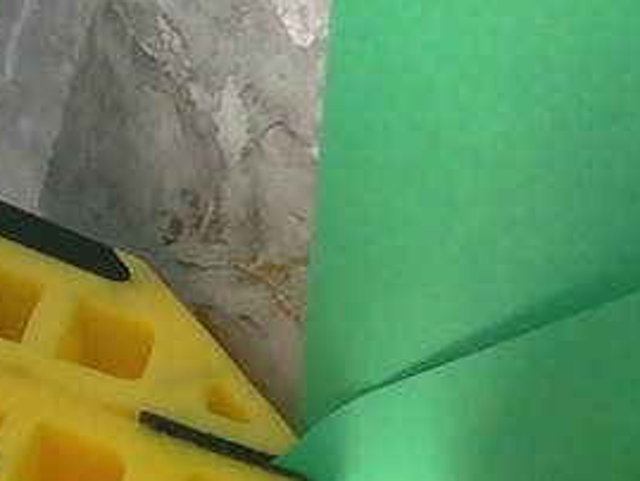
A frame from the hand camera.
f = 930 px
The point at column 612, row 294 appears at a camera distance of 0.081 meters.
Of the point at column 139, row 127 and the point at column 410, row 251, the camera is farther from the point at column 139, row 127.
The camera is separated from the point at column 327, row 32 by 0.102 meters.
